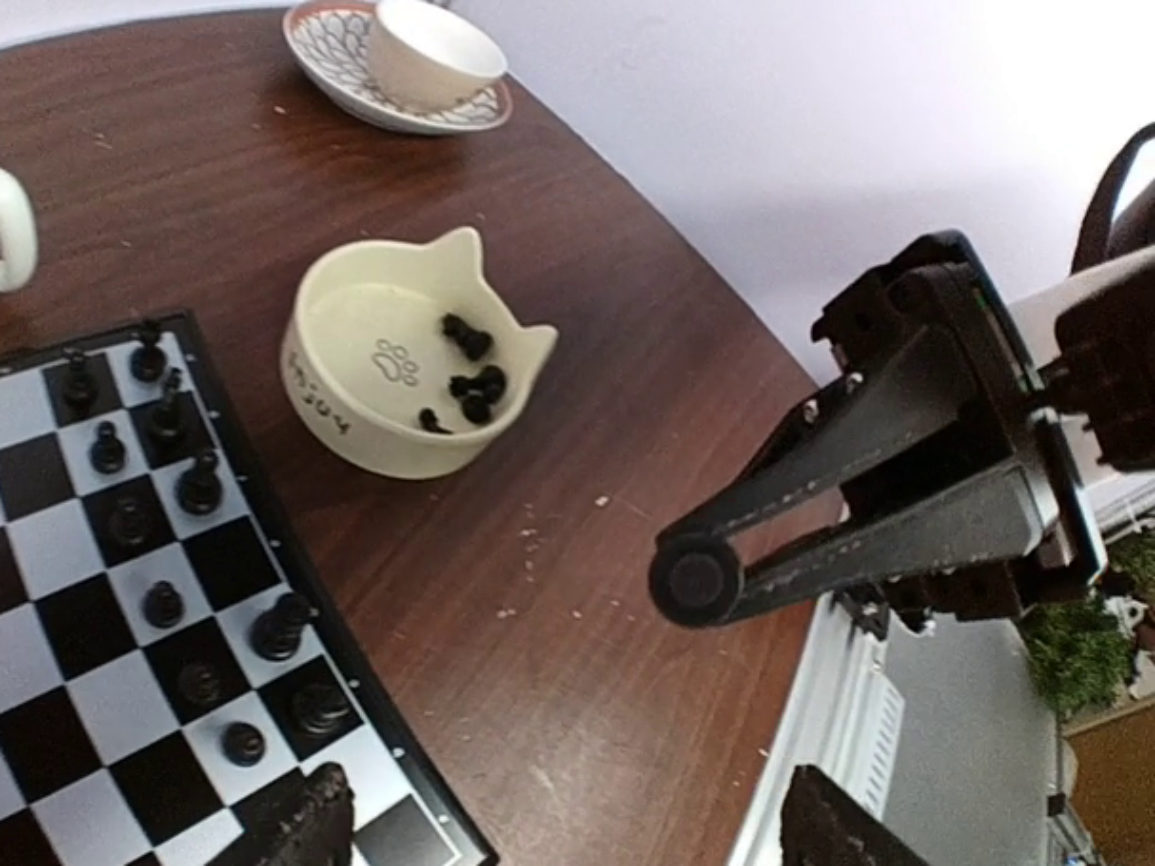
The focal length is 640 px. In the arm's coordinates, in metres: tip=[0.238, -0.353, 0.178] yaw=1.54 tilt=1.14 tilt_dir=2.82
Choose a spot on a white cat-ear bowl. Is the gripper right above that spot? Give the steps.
White cat-ear bowl: at (370, 358)
Going straight down, the gripper lands at: (335, 829)
Gap right in the picture: about -0.027 m, ignoring height (the point only appears right of the landing spot because of the viewpoint)
Gap up in the picture: about 0.220 m
Picture right, in the arm's axes = (cos(yaw), sin(yaw)) = (cos(1.54), sin(1.54)) = (0.031, 1.000)
Picture up, in the arm's axes = (-sin(yaw), cos(yaw)) = (-1.000, 0.031)
Move = gap right * picture right + gap up * picture up = -0.027 * (0.031, 1.000) + 0.220 * (-1.000, 0.031) = (-0.221, -0.020) m
Target = tip + move = (0.238, -0.353) + (-0.221, -0.020) = (0.017, -0.373) m
Length of the move = sqrt((-0.221)^2 + (-0.020)^2) = 0.222 m
Lined up (within 0.02 m)? 0.222 >= 0.02, so no
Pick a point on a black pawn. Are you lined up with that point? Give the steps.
Black pawn: at (109, 453)
Going straight down, the gripper lands at: (335, 829)
Gap right in the picture: about -0.122 m
Gap up in the picture: about 0.112 m
Picture right, in the arm's axes = (cos(yaw), sin(yaw)) = (cos(1.54), sin(1.54)) = (0.031, 1.000)
Picture up, in the arm's axes = (-sin(yaw), cos(yaw)) = (-1.000, 0.031)
Move = gap right * picture right + gap up * picture up = -0.122 * (0.031, 1.000) + 0.112 * (-1.000, 0.031) = (-0.116, -0.119) m
Target = tip + move = (0.238, -0.353) + (-0.116, -0.119) = (0.122, -0.472) m
Length of the move = sqrt((-0.116)^2 + (-0.119)^2) = 0.166 m
Lined up (within 0.02 m)? 0.166 >= 0.02, so no
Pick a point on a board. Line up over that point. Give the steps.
Board: at (92, 790)
Going straight down, the gripper lands at: (335, 829)
Gap right in the picture: about -0.092 m
Gap up in the picture: about -0.007 m, ignoring height (the point only appears above the landing spot because of the viewpoint)
Picture right, in the arm's axes = (cos(yaw), sin(yaw)) = (cos(1.54), sin(1.54)) = (0.031, 1.000)
Picture up, in the arm's axes = (-sin(yaw), cos(yaw)) = (-1.000, 0.031)
Move = gap right * picture right + gap up * picture up = -0.092 * (0.031, 1.000) + (-0.007) * (-1.000, 0.031) = (0.004, -0.092) m
Target = tip + move = (0.238, -0.353) + (0.004, -0.092) = (0.242, -0.445) m
Length of the move = sqrt(0.004^2 + (-0.092)^2) = 0.092 m
Lined up before moving (within 0.02 m)? 0.092 >= 0.02, so no
